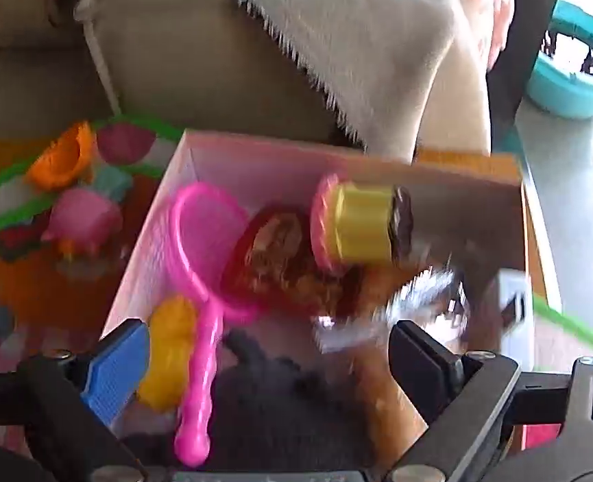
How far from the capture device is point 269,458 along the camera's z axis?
0.650ft

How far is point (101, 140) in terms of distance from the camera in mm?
361

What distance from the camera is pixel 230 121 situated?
1.201 feet

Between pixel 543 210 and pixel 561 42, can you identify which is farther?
pixel 561 42

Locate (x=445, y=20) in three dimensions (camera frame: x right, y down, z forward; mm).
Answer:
(91, -131, 278)

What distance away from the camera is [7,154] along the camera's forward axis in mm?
382

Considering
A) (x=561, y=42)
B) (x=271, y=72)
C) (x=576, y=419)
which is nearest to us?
(x=576, y=419)

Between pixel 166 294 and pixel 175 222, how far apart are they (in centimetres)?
4.5

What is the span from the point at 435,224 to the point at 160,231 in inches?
6.29

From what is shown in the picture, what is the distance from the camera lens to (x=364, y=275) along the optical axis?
0.28 metres

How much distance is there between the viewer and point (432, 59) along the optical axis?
28.2cm

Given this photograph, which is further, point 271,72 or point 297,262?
point 271,72

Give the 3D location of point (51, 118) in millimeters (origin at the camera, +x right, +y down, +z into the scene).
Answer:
(-264, -130, 496)

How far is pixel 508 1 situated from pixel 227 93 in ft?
1.38

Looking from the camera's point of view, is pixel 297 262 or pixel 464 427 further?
pixel 297 262

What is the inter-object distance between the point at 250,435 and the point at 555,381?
0.14m

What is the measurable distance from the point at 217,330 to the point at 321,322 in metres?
0.06

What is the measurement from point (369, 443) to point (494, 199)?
0.15m

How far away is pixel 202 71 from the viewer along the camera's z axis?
0.33m

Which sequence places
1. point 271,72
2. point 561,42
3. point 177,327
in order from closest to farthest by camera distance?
1. point 177,327
2. point 271,72
3. point 561,42

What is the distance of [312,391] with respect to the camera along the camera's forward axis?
0.699 ft

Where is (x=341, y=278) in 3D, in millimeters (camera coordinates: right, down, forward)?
(25, 21, 285)

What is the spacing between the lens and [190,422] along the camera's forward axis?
7.86 inches
